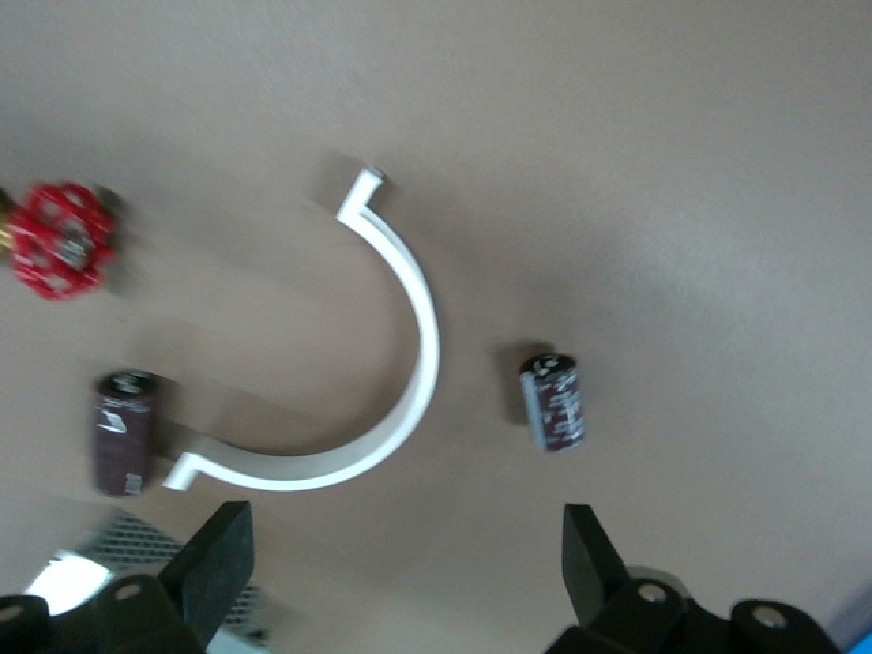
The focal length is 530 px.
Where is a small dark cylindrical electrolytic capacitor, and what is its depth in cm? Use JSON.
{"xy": [549, 375], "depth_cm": 27.3}
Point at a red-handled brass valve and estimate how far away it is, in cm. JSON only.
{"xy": [56, 235], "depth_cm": 21.4}
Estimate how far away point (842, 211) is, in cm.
27.7
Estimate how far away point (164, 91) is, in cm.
23.3
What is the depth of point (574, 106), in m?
0.249
